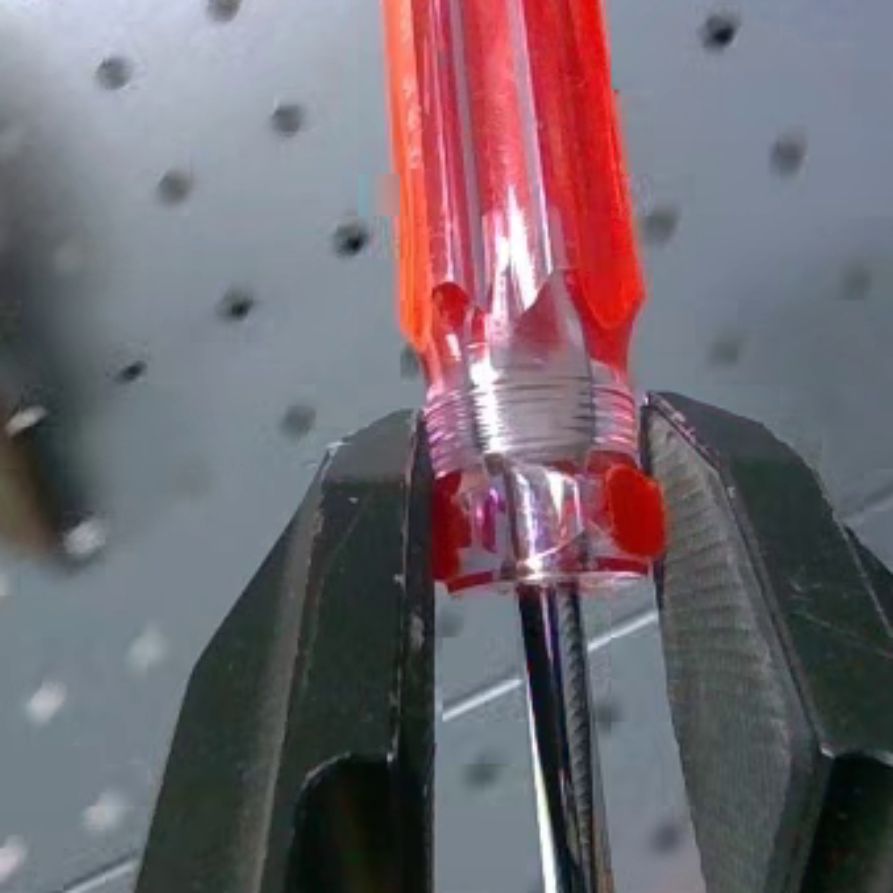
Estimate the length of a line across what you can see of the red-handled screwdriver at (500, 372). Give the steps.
True size ≈ 1.9 cm
Edges: (428, 380), (624, 361)
Apparent size = √((624 - 428)² + (380 - 361)²) = 197 px
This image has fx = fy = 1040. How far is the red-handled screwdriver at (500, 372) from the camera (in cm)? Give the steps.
Distance = focal length × true size / apparent size = 1040 × 1.9 / 197 = 10.0 cm
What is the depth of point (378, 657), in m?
0.07
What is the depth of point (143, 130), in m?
0.21
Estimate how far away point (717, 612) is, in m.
0.07
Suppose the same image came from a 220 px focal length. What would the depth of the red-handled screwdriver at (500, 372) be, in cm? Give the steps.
Distance = focal length × true size / apparent size = 220 × 1.9 / 197 = 2.1 cm
